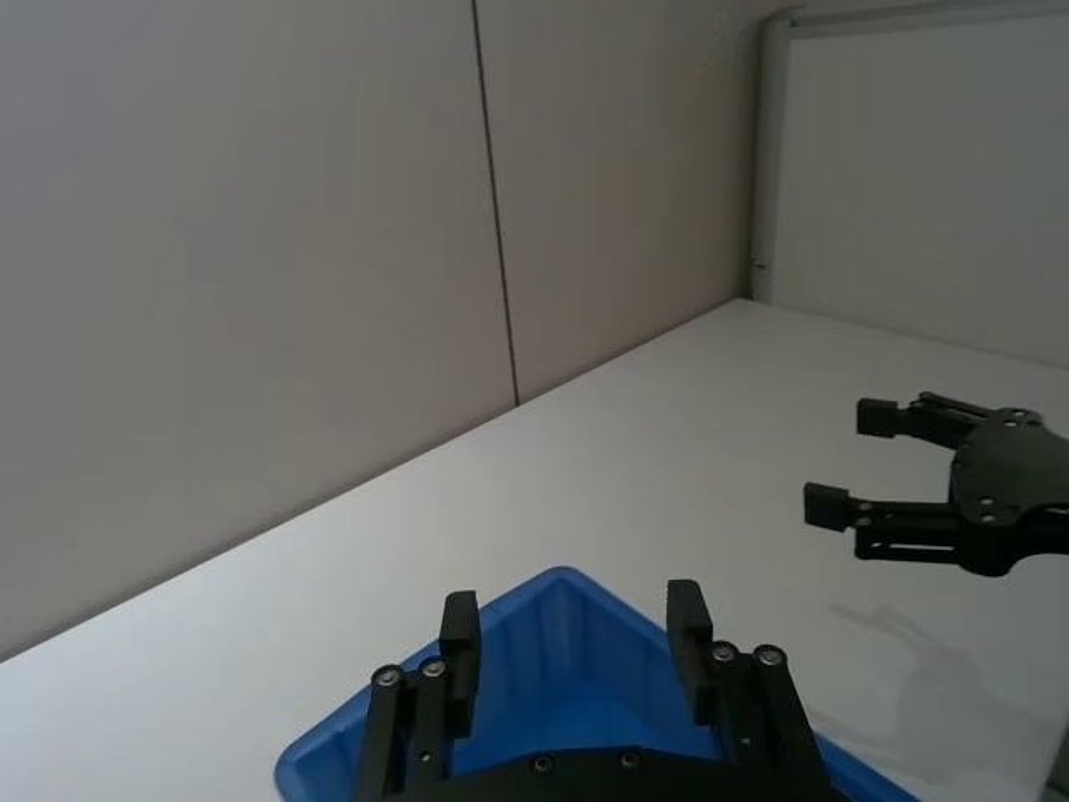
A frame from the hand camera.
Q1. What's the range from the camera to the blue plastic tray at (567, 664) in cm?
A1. 38.8 cm

